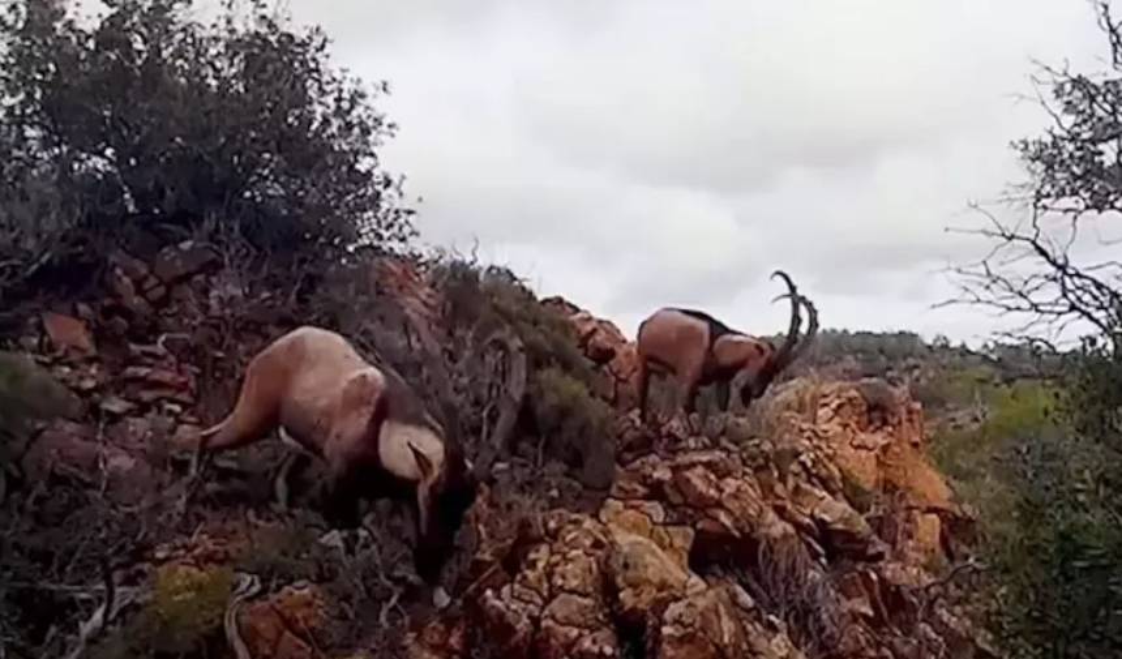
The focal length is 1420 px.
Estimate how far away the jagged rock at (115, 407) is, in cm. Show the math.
Endpoints: (98, 405), (136, 407)
True size ≈ 29.2 cm
Size in the image = √((136 − 98)² + (407 − 405)²) = 38 px
Depth = focal length × true size ÷ size in the image = 1420 × 29.2 ÷ 38 = 1091.2 cm
